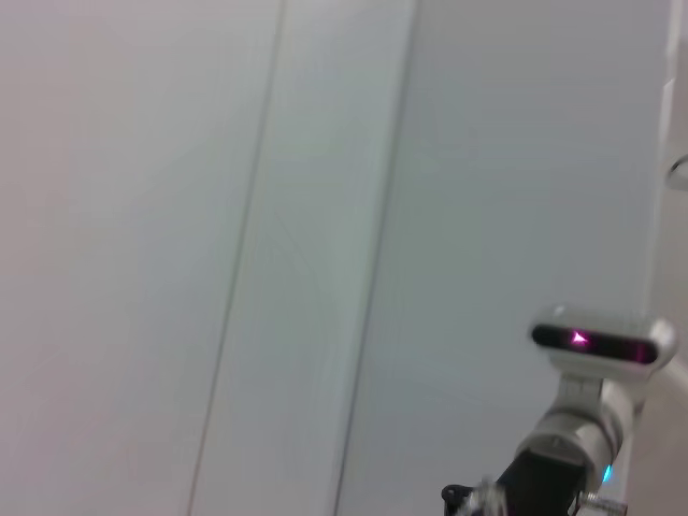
How far into the scene is the spot at (348, 445), counting from the camera?
Options: 100.5 cm | 442.3 cm | 210.9 cm | 47.9 cm
100.5 cm
Measure the straight-line distance from the spot at (348, 445) to the spot at (442, 24).
Options: 42.0 cm | 110.2 cm | 25.9 cm | 68.0 cm
68.0 cm
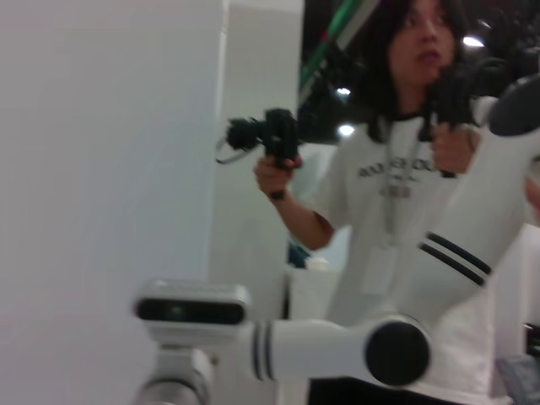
How far into the scene is the spot at (498, 16), counting from the camera?
Options: 109.8 cm | 173.4 cm
109.8 cm
Measure the straight-line distance from the spot at (17, 188) to the spot at (279, 30).
Options: 86.5 cm | 48.4 cm | 154.5 cm
154.5 cm
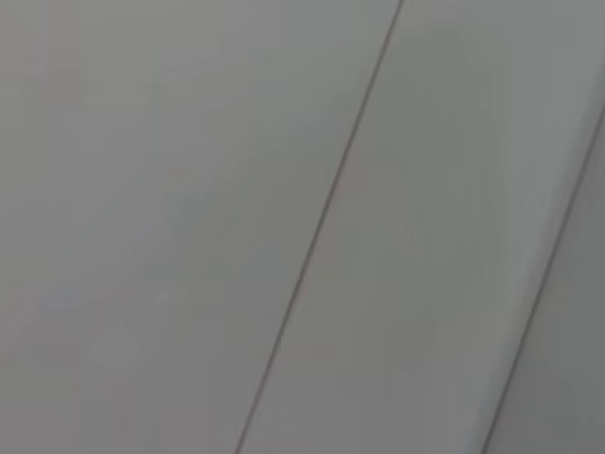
How far into the scene is the spot at (138, 421), counting from the camera?
Options: 105.9 cm | 185.8 cm | 60.4 cm | 325.8 cm
60.4 cm
Measure the straight-line distance from the spot at (138, 421) to the spot at (243, 353).
Options: 13.1 cm | 8.5 cm
8.5 cm
